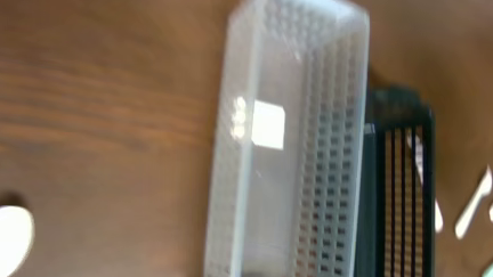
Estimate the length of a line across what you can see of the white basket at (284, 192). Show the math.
Real size ~ 14.4 cm
Edge pixels: (213, 174), (358, 184)
Size in pixels = sqrt((358 - 213)**2 + (184 - 174)**2) = 145 px
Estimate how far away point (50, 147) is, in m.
0.297
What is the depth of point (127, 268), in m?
0.329
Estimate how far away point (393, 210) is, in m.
0.481
